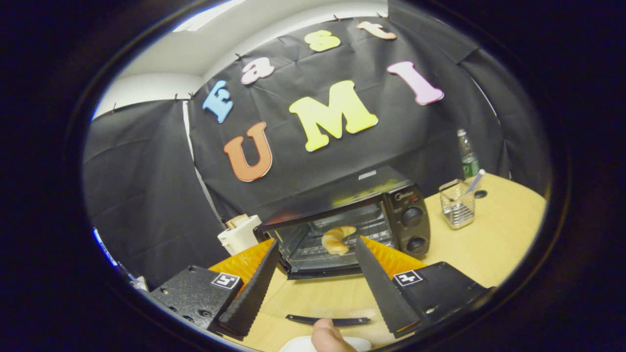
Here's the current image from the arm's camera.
What is the distance between the camera and the spot at pixel <298, 100> (cm)?
71.2
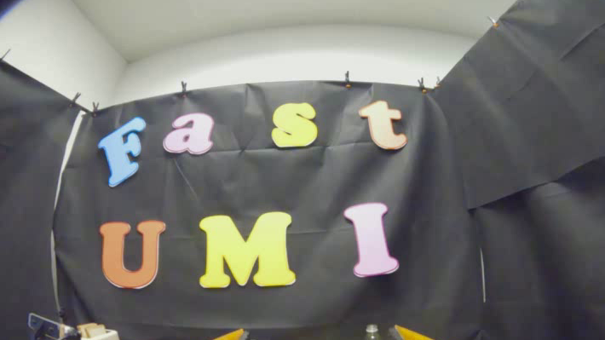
What is the distance between the camera and the spot at pixel <123, 256> (cm)?
90.3
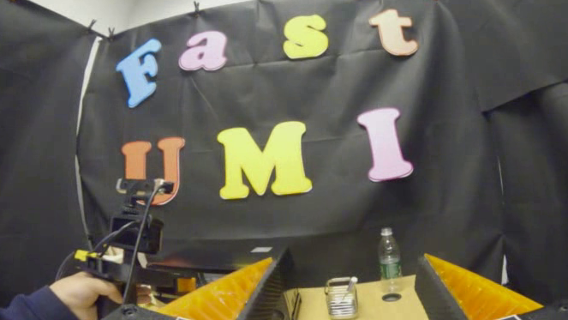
What is the distance between the camera and the spot at pixel <300, 196> (cm)?
102.6
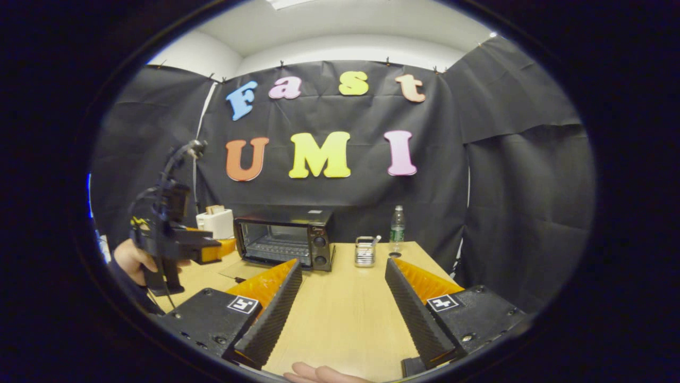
What is the distance between the camera and the spot at pixel <381, 229> (cm)?
94.4
